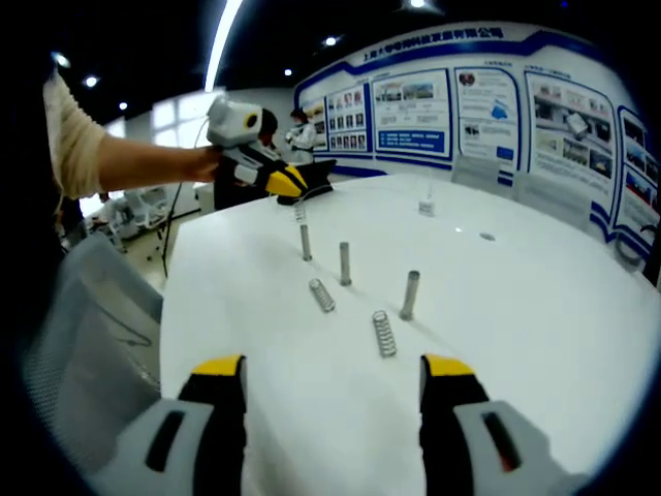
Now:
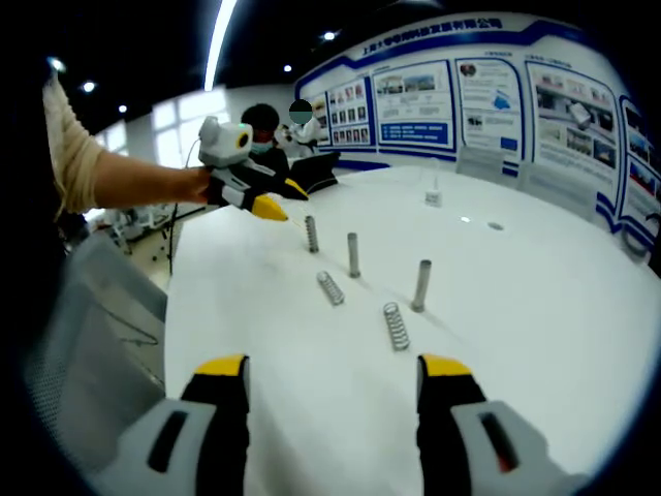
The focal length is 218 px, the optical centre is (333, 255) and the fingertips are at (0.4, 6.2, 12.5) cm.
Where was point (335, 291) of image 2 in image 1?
[327, 298]
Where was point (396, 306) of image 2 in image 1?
[384, 314]
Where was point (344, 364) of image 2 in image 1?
[334, 368]
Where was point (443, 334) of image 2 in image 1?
[432, 341]
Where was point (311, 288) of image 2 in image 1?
[303, 295]
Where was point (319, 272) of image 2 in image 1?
[312, 279]
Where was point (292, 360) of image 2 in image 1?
[286, 363]
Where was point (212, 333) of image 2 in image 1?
[208, 334]
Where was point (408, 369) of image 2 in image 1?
[397, 374]
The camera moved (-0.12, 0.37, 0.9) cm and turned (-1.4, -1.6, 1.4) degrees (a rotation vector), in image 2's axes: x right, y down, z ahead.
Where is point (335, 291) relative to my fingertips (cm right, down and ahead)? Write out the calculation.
In image 1: (327, 298)
Lens distortion: small
Corrected for the turn = (327, 298) rotated by (1.4, 1.6, -1.4) degrees = (334, 293)
Parallax in y = 293 - 291 = 2 px, too small to triangulate
Depth by eye ≈ 24.2 cm
Right of the camera = (x - centre x) · depth / focal length = (335 - 333) · 24.2 / 218 = 0.2 cm
Down from the camera = (y - centre y) · depth / focal length = (291 - 255) · 24.2 / 218 = 4.0 cm
Offset = (right, down, depth) - fingertips = (0.2, 4.0, 24.2) - (0.4, 6.2, 12.5) = (-0.2, -2.2, 11.7) cm
Would the fingertips close on that exact spot? no
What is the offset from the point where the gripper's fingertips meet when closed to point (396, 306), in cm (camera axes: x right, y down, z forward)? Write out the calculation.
In image 1: (384, 314)
Lens distortion: small
Corrected for the turn = (384, 314) rotated by (1.4, 1.6, -1.4) degrees = (391, 307)
Parallax in x = 391 - 396 = -5 px, too small to triangulate
Depth by eye ≈ 20.7 cm
Right of the camera ≈ 6.2 cm
Down from the camera ≈ 5.1 cm
Offset = (right, down, depth) - fingertips = (6.2, 5.1, 20.7) - (0.4, 6.2, 12.5) = (5.8, -1.1, 8.2) cm
Would the fingertips close on that exact spot? no
